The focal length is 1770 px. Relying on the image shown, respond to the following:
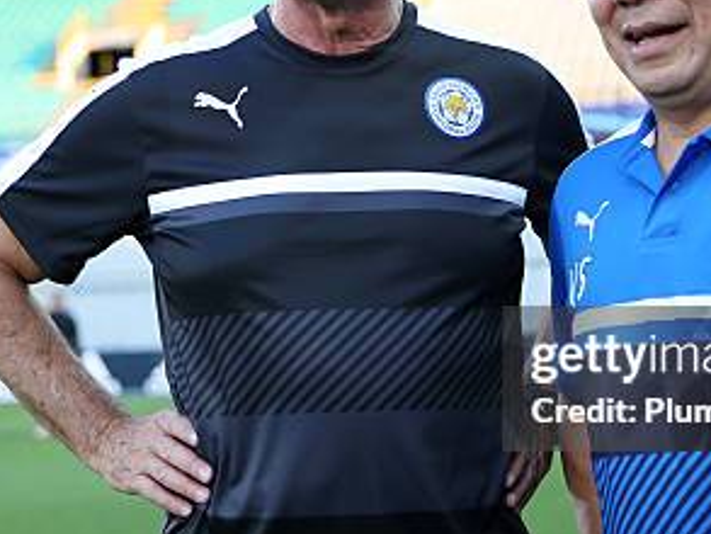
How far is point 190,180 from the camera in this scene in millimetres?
2921

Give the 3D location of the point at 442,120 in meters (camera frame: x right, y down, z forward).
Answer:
(0.14, -0.24, 2.91)

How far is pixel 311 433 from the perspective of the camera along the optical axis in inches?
110

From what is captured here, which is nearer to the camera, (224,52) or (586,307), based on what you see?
(586,307)

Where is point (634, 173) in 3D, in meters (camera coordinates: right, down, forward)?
(0.39, -0.13, 2.45)

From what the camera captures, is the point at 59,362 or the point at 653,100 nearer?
the point at 653,100

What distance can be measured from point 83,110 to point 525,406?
90 centimetres

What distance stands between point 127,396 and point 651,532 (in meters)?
21.3

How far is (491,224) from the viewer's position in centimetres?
288

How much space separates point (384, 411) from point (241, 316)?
0.28 metres

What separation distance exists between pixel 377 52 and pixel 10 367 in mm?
853

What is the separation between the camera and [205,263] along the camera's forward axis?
2.85 meters

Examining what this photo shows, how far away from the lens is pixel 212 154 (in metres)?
2.90

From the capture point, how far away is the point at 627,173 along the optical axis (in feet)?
8.11

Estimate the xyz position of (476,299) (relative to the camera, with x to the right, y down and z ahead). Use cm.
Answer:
(19, 5, 284)

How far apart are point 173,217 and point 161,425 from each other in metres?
0.34

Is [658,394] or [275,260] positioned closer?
[658,394]

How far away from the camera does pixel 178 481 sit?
2873mm

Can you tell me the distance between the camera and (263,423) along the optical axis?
2.82m

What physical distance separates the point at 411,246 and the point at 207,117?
411 mm

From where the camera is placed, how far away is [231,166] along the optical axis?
9.45 ft
